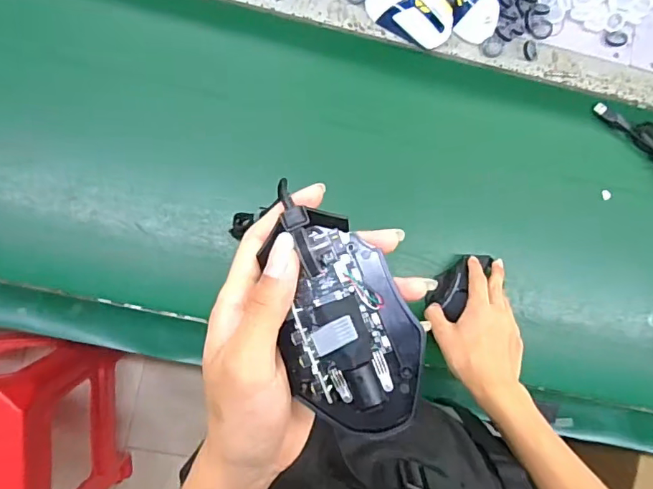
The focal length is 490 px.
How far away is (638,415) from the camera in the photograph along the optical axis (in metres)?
0.67

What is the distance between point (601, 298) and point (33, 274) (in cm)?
71.1

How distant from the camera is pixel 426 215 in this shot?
0.64m

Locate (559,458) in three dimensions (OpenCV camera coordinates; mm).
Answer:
(200, 183, 449)

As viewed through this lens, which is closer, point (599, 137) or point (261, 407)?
point (261, 407)

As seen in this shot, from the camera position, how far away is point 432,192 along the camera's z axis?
0.64m

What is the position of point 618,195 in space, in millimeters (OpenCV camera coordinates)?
(388, -68, 674)

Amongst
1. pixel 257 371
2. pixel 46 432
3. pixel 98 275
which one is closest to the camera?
pixel 257 371

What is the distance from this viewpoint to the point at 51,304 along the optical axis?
558 millimetres

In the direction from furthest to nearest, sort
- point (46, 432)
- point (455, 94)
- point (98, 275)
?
point (46, 432) → point (455, 94) → point (98, 275)

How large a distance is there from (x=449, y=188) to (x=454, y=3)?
242mm

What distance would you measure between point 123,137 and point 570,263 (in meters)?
0.58

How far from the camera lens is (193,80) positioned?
0.55 metres

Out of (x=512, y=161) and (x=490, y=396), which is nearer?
(x=490, y=396)

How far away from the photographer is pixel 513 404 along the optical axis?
0.49 metres

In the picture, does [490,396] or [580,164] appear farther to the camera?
[580,164]

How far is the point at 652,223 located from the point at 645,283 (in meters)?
0.08

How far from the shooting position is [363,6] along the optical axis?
0.63m

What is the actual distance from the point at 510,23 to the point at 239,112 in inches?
15.00

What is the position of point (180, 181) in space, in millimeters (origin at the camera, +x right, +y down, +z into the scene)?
(-176, -77, 578)

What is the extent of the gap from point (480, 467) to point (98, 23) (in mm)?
593

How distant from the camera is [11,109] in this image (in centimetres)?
54.3

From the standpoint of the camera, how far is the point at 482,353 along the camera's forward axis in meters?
0.52
